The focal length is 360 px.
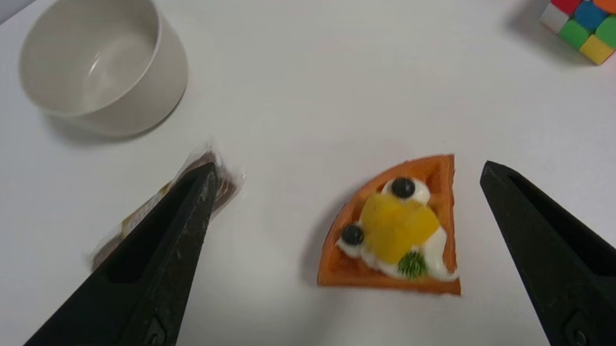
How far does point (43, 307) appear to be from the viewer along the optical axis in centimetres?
27.8

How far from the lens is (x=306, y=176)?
267mm

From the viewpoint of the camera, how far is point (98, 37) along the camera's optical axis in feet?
1.067

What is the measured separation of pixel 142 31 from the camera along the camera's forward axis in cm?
32.4

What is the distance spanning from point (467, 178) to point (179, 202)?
0.205m

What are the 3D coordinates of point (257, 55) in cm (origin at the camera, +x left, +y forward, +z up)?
(4.2, 30.9, 10.0)

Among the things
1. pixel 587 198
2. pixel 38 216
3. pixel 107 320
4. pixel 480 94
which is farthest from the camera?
pixel 38 216

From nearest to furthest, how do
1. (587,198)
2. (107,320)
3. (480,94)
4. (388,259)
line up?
(107,320), (388,259), (587,198), (480,94)

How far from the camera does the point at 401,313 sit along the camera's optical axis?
22.7 cm

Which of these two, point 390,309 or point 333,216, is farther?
point 333,216

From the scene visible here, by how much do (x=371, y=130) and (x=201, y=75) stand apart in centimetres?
15.5

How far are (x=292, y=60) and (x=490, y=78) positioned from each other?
0.507 feet

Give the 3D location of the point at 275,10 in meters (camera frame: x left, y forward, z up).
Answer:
(0.028, 0.320, 0.143)

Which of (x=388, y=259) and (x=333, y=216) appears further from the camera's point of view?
(x=333, y=216)

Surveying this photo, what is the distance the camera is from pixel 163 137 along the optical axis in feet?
0.993

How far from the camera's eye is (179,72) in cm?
29.3

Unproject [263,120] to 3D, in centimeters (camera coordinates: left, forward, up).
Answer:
(3.5, 28.9, 4.2)

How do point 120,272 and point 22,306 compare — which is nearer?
point 120,272

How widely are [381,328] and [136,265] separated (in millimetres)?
187

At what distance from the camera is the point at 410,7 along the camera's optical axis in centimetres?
29.4

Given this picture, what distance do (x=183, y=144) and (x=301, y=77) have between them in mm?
111

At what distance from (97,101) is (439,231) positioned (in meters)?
0.301

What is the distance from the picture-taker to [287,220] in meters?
0.260
